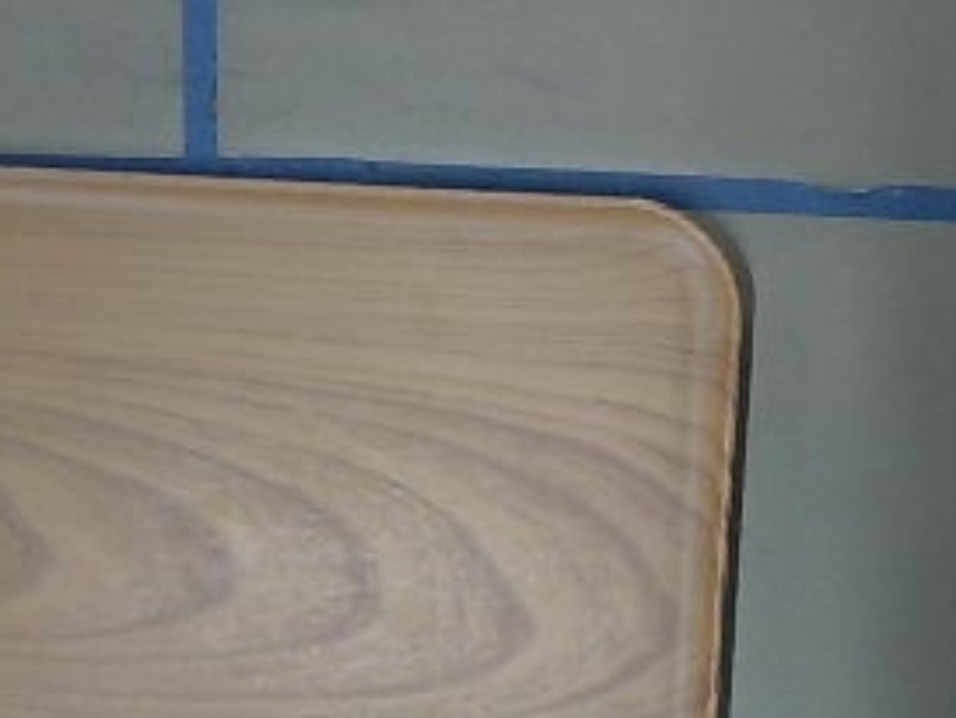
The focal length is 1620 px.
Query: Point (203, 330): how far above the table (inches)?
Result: It's 0.0 in up.
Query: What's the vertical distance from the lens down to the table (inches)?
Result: It's 18.9 in up.
